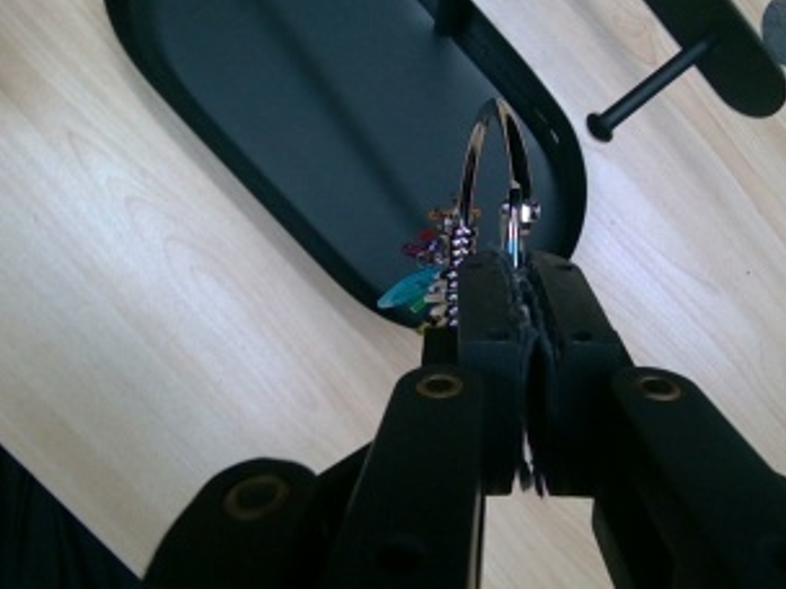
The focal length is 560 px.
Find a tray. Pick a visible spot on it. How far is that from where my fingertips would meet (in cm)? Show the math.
Where the fingertips would meet: pixel (511, 311), depth ≈ 11.2 cm
Tray: pixel (244, 109), depth ≈ 31.7 cm
Ahead = object depth - fingertip depth = 31.7 - 11.2 = 20.5 cm
Right of the fingertips ≈ -13.5 cm
Down from the fingertips ≈ -10.2 cm
Total distance = √(ahead² + right² + down²) = √(20.5² + (-13.5)² + (-10.2)²) = 26.6 cm
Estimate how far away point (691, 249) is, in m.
0.354
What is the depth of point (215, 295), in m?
0.319
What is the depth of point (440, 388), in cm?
7.4
